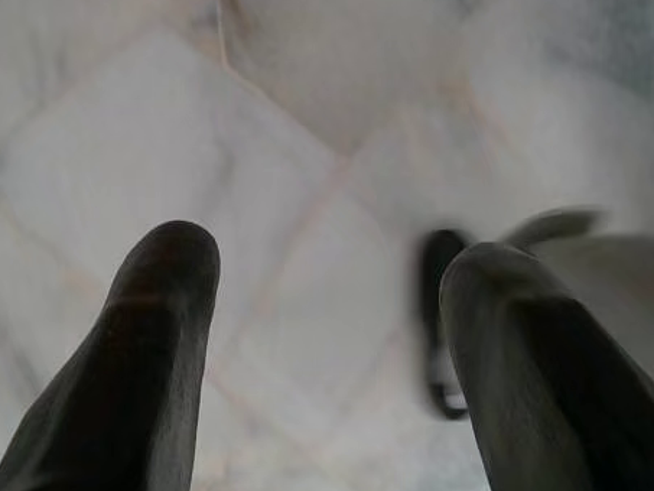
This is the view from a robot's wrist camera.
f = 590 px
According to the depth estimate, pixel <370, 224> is 63.8 centimetres from the camera.
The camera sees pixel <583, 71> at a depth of 61.7 centimetres.
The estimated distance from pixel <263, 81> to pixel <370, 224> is 19.3 centimetres.
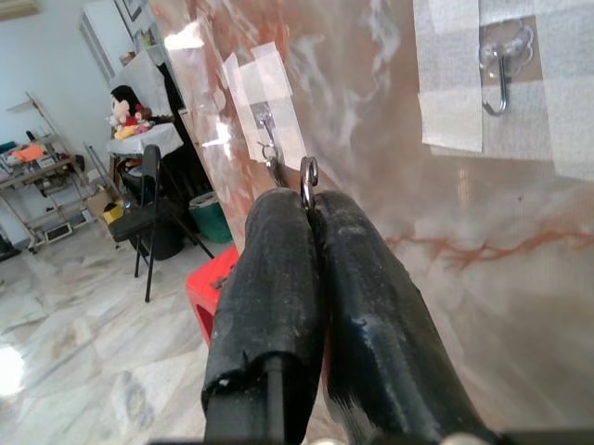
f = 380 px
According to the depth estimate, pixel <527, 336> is 20.1 centimetres from the camera.
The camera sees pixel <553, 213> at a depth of 16.5 centimetres.
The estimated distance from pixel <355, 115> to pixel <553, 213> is 13.2 centimetres.
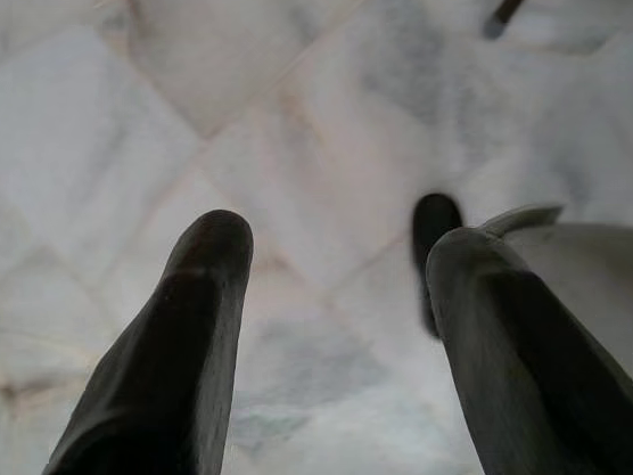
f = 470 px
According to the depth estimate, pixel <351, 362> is 65.6 centimetres from the camera.
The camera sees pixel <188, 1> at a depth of 62.8 centimetres.
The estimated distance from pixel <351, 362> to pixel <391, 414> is 9.2 centimetres.
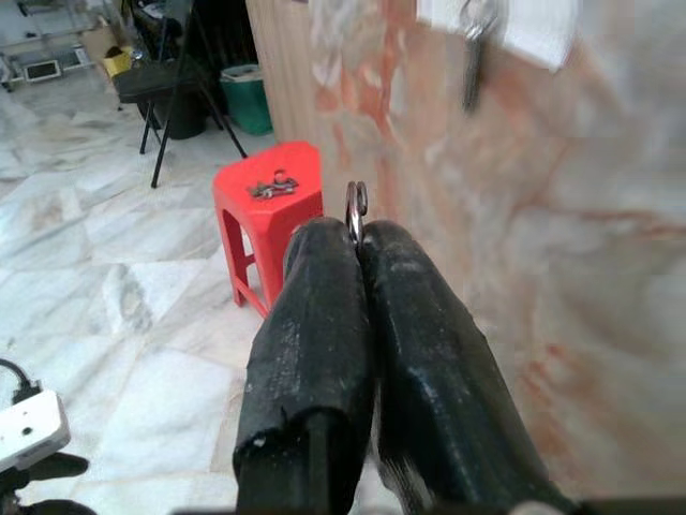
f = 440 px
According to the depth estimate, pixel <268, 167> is 97.7 centimetres from the camera.
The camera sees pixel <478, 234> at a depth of 30.2 centimetres.
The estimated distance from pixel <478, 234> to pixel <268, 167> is 74.5 centimetres.
